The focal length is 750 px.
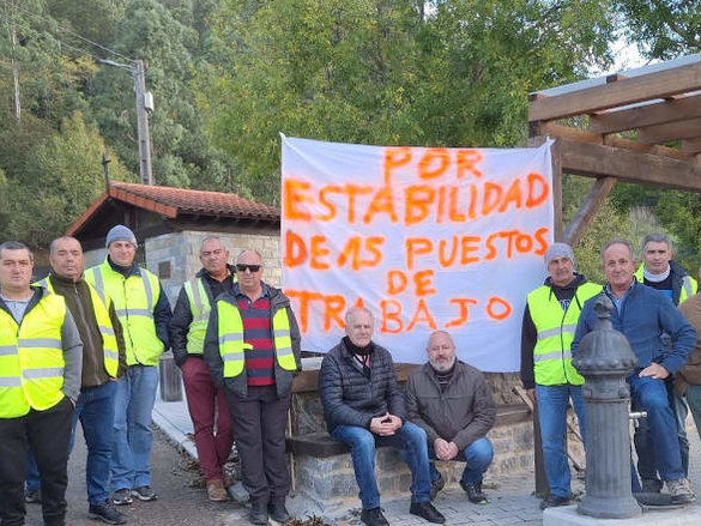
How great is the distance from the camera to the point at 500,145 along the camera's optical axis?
35.5 ft

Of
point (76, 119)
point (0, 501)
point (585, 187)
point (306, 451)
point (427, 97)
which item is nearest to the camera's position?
point (0, 501)

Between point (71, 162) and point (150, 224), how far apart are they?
22522 mm

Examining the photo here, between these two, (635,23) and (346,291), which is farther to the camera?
(635,23)

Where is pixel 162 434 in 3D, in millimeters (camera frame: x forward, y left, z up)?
(7712, 1963, -1787)

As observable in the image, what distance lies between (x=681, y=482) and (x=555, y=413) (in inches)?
34.9

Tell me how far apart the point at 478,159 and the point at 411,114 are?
16.6 ft

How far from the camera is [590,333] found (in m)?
4.02

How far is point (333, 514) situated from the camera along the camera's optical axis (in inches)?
195

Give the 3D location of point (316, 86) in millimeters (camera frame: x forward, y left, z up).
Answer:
(11292, 506, 2627)

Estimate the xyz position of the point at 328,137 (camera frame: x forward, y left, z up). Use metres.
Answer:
(11.05, 0.32, 1.84)

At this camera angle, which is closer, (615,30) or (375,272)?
(375,272)

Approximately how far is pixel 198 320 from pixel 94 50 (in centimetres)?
4889

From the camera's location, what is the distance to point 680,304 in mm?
4746

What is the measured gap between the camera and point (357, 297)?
548 cm

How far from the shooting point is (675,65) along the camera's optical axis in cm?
485

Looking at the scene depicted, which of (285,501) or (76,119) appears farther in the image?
(76,119)

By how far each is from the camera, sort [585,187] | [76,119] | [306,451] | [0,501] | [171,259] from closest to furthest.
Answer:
1. [0,501]
2. [306,451]
3. [171,259]
4. [585,187]
5. [76,119]

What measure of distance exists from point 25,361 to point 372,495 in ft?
7.34

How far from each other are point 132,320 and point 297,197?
1.45 m

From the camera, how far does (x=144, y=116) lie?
19.7m

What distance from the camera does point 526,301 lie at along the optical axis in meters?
5.17

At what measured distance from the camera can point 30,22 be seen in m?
51.4
